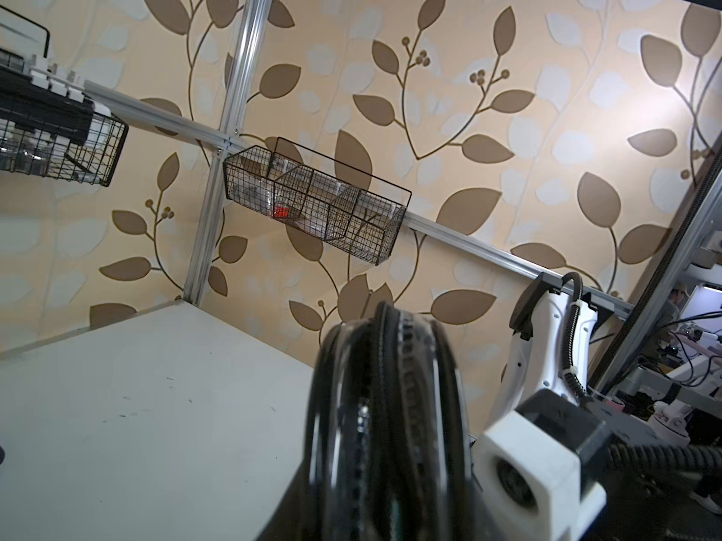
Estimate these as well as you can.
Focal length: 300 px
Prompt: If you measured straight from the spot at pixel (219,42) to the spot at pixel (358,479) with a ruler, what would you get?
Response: 86.9 cm

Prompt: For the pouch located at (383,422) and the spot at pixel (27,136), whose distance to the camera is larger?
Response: the spot at pixel (27,136)

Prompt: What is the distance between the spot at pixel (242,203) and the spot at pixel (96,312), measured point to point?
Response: 36.7 cm

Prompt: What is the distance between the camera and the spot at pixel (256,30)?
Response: 73.4 cm

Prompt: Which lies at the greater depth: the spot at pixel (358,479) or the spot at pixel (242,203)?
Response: the spot at pixel (242,203)

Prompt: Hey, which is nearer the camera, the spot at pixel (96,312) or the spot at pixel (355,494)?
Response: the spot at pixel (355,494)

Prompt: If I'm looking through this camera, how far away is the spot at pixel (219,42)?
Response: 69.3 cm

